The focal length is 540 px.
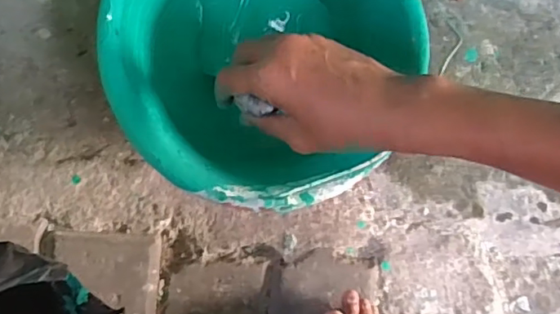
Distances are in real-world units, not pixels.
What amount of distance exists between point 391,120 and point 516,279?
37.7cm

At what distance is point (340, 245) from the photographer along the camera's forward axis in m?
0.541

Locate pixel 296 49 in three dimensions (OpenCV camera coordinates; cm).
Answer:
(1.0, -6.6, 32.0)

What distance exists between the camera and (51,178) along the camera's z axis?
496 millimetres

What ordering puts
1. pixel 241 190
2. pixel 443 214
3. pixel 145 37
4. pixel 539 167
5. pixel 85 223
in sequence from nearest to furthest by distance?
pixel 539 167
pixel 241 190
pixel 145 37
pixel 85 223
pixel 443 214

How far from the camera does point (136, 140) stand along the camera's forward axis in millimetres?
376

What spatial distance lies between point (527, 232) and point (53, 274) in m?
0.475

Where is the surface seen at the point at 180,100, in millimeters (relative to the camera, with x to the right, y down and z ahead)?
(-89, -51, 474)

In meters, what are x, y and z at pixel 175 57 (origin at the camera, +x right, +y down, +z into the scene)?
(-0.094, -0.090, 0.469)

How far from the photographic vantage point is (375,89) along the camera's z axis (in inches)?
12.32

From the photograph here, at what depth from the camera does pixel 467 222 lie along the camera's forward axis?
58.3 cm

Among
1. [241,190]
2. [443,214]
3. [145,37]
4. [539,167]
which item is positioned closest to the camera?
[539,167]

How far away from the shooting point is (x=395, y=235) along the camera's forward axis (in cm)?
56.0

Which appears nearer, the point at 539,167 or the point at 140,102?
the point at 539,167

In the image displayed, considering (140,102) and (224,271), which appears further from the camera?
(224,271)

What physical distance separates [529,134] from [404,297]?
0.300m

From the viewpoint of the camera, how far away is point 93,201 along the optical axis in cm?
50.2

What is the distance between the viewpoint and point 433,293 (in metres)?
0.567

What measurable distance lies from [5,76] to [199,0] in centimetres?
20.4

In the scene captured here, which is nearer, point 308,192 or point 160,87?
point 308,192

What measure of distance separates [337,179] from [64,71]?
29.2 cm

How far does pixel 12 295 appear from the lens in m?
0.447

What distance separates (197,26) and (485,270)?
15.36 inches
